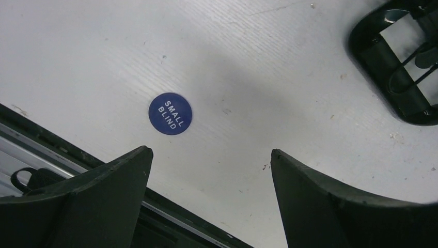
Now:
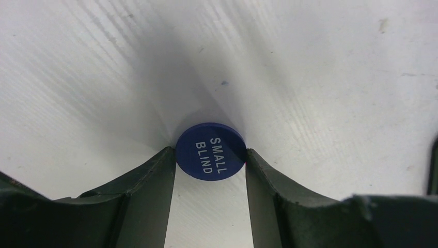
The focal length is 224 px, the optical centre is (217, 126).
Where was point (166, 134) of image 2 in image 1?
[146, 98]
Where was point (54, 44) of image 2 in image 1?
[81, 65]
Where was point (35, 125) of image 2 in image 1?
[83, 111]
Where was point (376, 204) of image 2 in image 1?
on the gripper
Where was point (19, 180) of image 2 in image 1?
[84, 148]
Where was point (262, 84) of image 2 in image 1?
[185, 50]
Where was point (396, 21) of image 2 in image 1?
out of view
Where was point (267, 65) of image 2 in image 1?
[182, 37]
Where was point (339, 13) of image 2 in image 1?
out of view
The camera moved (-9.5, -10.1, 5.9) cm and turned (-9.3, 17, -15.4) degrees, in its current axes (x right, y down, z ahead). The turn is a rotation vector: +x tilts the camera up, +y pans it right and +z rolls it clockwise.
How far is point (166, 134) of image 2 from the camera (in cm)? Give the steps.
In image 1: (146, 98)
Lens distortion: small
Without the rotation = (146, 98) rotated by (9.3, -17, 15.4) degrees = (76, 21)
Disparity in y = 21 - 134 = -113 px
Pixels from centre = 21 - 126 = -105 px
Depth = (focal length * move down - pixels from centre * move ahead) / disparity = (224 * (-10.1) - (-105) * 5.9) / (-113) = (-2262.4 - (-619.5)) / (-113) = -1642.9 / (-113) = 14.5 cm
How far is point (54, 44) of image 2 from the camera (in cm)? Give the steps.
In image 1: (81, 65)
Lens distortion: small
Without the rotation = (81, 65) rotated by (9.3, -17, 15.4) degrees = (-14, -59)
Disparity in y = -59 - 44 = -103 px
Pixels from centre = -59 - 126 = -185 px
Depth = (focal length * move down - pixels from centre * move ahead) / disparity = (224 * (-10.1) - (-185) * 5.9) / (-103) = (-2262.4 - (-1091.5)) / (-103) = -1170.9 / (-103) = 11.4 cm
